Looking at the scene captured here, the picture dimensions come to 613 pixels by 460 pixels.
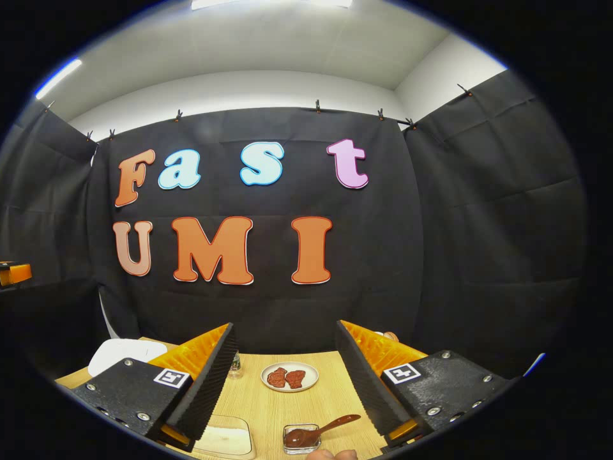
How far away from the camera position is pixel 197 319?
715 mm

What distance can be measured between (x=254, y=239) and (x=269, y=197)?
198mm

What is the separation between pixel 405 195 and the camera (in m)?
0.859

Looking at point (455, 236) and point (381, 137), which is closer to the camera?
point (455, 236)

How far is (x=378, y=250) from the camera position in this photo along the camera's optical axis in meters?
0.825

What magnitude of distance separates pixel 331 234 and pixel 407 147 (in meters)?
0.685

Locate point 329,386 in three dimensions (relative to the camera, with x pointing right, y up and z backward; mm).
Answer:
(99, -577, -480)

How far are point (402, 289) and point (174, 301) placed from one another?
1.028 metres

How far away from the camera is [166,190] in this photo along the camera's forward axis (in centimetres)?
73.2

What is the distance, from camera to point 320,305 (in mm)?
781

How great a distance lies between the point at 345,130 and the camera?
0.869m

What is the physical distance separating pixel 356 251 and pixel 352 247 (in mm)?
27

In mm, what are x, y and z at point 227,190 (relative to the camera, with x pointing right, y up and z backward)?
(-319, 186, -767)

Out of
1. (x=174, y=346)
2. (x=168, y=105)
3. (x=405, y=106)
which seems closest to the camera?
(x=174, y=346)

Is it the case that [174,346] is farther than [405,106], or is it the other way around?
[405,106]

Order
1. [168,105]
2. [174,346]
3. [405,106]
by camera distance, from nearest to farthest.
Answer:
[174,346], [168,105], [405,106]

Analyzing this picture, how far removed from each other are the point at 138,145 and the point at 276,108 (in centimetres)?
77.7

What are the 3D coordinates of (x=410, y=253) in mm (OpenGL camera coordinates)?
(478, -115, -837)

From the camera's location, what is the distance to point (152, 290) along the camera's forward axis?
697 mm

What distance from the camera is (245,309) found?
29.30 inches

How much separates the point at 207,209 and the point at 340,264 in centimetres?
59.5

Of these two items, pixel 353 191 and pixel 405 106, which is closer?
pixel 353 191

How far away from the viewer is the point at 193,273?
0.720 m
